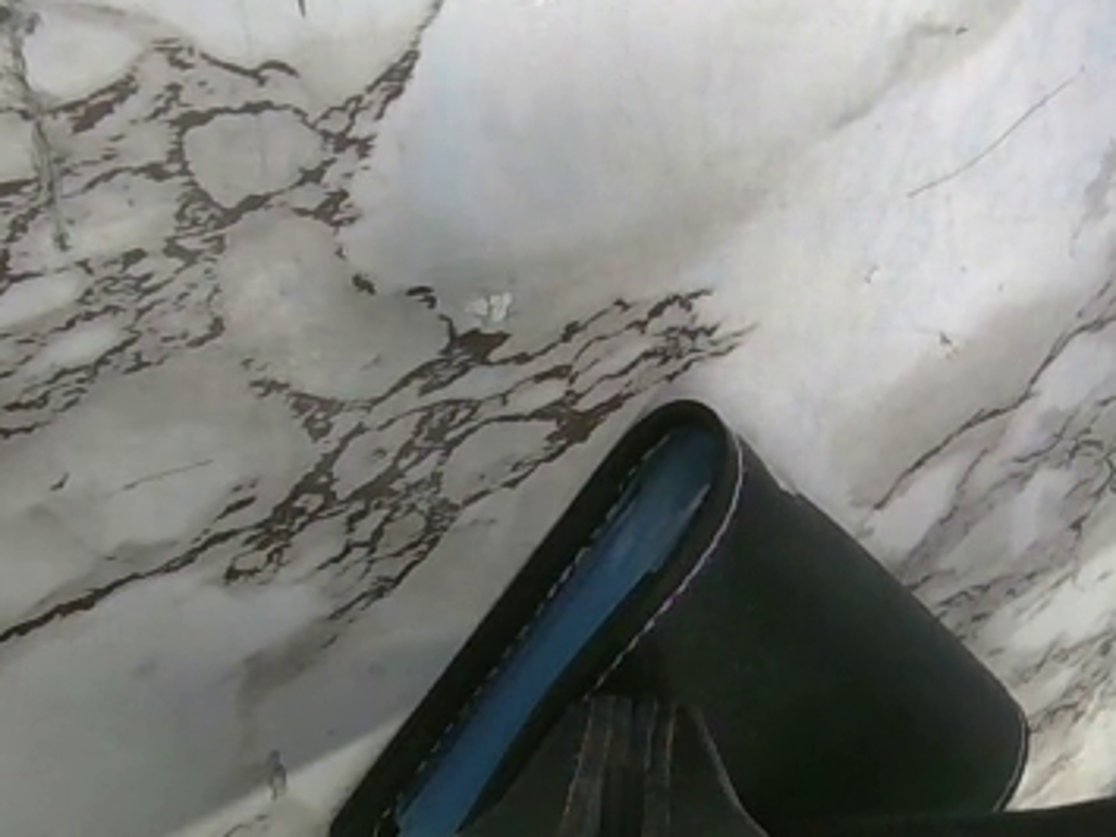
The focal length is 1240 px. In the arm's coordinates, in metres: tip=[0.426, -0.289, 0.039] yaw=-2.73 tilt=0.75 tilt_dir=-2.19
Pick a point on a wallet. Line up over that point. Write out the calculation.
Wallet: pixel (690, 583)
Where the gripper would land: (542, 659)
Error right in the image ≈ 0.010 m
Error up in the image ≈ 0.016 m
Image right, in the arm's axes = (cos(yaw), sin(yaw)) = (cos(-2.73), sin(-2.73)) = (-0.916, -0.400)
Image up, in the arm's axes = (-sin(yaw), cos(yaw)) = (0.400, -0.916)
Move = error right × image right + error up × image up = 0.010 × (-0.916, -0.400) + 0.016 × (0.400, -0.916) = (-0.003, -0.019) m
Goal = tip + move = (0.426, -0.289) + (-0.003, -0.019) = (0.423, -0.308) m
Distance to move = √((-0.003)² + (-0.019)²) = 0.019 m
Lined up to begin with (within 0.02 m)? 0.019 < 0.02, so yes
